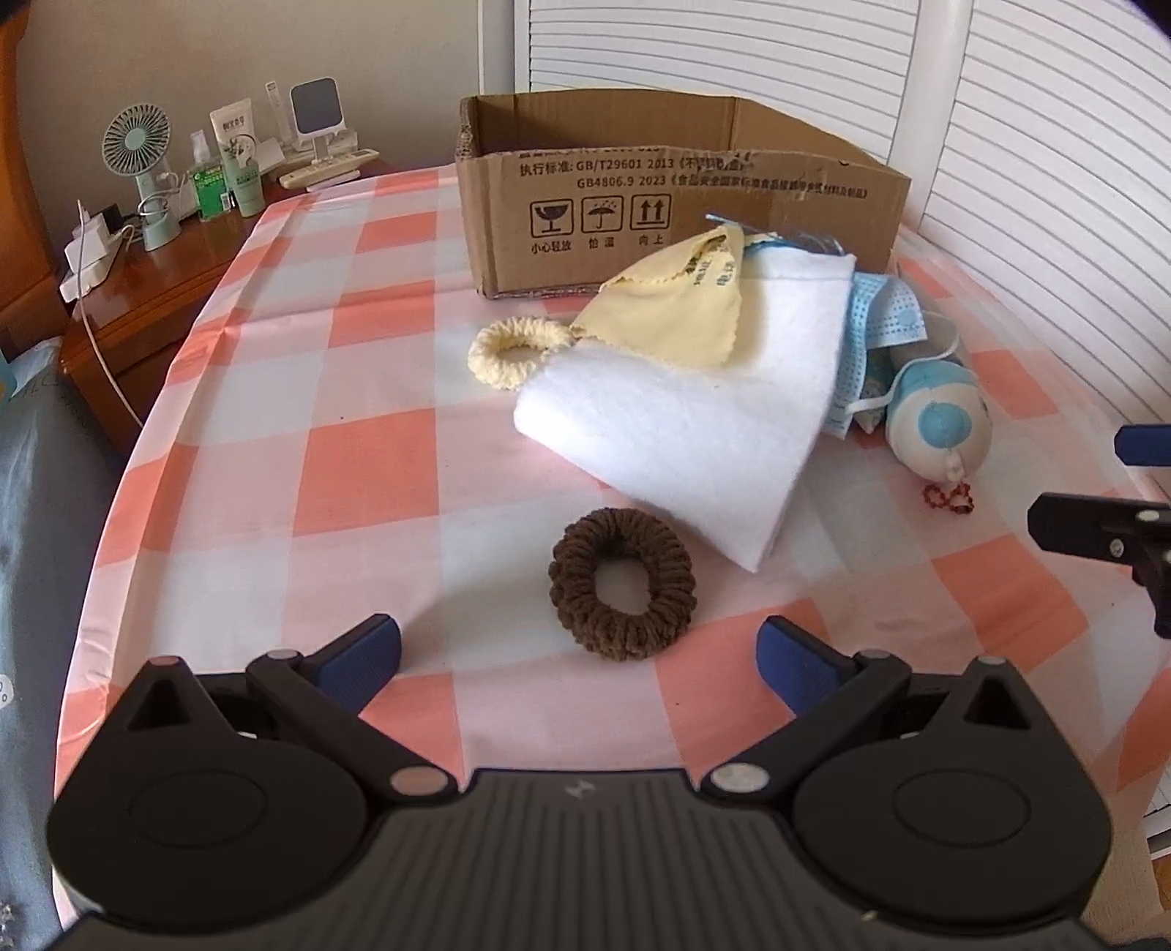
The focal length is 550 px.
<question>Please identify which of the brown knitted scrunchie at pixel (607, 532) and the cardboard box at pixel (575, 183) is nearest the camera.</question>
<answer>The brown knitted scrunchie.</answer>
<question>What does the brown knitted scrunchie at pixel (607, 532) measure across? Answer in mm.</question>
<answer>About 40mm.</answer>
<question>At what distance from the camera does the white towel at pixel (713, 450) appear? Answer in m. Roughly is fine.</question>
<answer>About 0.16m.</answer>
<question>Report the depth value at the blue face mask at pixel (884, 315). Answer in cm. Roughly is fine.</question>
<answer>About 15cm.</answer>
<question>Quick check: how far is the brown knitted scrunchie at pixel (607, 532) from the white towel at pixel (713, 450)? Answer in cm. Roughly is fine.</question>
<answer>About 4cm.</answer>
